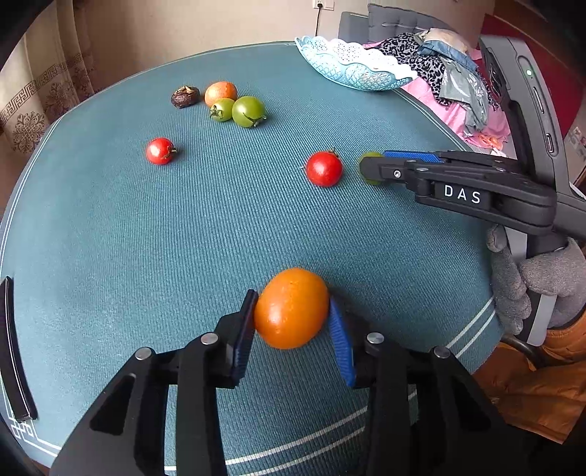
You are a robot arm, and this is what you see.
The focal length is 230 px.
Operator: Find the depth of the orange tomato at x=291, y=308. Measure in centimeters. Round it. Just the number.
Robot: 10
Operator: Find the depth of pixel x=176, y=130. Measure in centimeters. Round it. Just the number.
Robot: 21
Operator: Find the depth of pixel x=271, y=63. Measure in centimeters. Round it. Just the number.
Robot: 34
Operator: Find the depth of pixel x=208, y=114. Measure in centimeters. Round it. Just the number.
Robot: 23
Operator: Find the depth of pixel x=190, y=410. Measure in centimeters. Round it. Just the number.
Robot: 4
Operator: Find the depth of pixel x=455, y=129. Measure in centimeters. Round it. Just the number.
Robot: 87
